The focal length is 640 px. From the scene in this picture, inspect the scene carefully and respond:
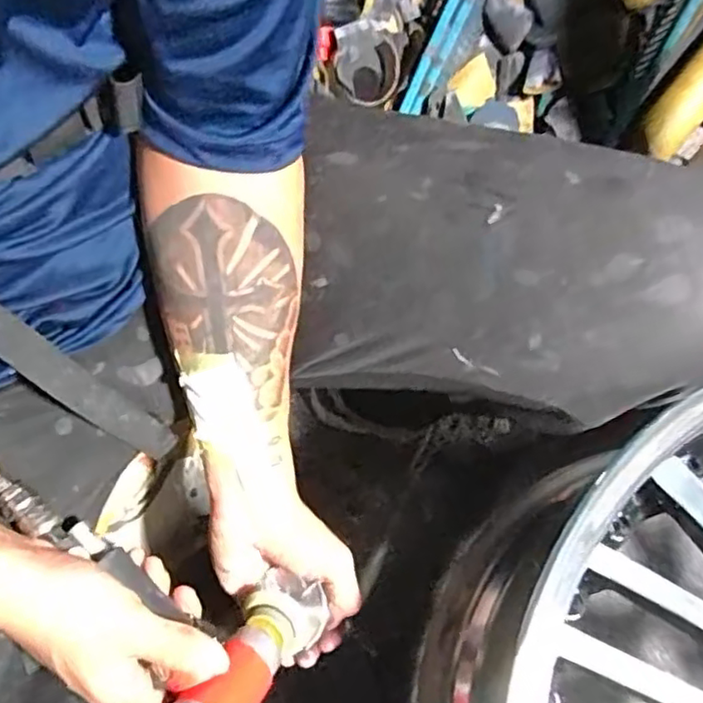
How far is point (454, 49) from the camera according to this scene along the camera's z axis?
2.665 ft

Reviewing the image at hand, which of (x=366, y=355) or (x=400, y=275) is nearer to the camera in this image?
(x=400, y=275)

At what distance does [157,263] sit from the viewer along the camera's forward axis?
36.9 centimetres

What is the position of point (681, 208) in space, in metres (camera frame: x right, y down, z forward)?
(0.152, -0.065, 0.319)

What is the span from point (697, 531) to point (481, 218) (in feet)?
0.730

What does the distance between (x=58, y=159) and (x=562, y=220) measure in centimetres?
25.5

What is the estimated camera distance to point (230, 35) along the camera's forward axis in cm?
29.1

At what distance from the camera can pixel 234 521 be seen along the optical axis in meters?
0.415

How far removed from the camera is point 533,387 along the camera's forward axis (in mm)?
369

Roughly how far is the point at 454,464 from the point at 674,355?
1.488 ft

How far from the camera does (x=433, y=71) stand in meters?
0.808

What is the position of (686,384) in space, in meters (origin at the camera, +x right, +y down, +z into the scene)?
(0.167, 0.018, 0.337)

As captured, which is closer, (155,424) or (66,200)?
(66,200)

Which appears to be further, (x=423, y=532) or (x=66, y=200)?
(x=423, y=532)

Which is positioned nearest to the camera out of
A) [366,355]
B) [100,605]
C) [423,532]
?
[100,605]

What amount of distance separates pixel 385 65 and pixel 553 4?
20.3 centimetres

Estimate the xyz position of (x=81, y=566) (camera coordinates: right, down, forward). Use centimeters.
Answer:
(-14.7, 11.7, 33.1)

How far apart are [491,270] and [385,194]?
7.3 cm

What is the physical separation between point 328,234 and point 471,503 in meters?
0.451

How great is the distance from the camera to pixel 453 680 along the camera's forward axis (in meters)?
0.509

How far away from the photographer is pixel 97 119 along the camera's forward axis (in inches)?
13.12

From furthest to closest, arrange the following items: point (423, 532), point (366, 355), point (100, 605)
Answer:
point (423, 532), point (366, 355), point (100, 605)

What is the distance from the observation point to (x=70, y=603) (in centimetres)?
31.1
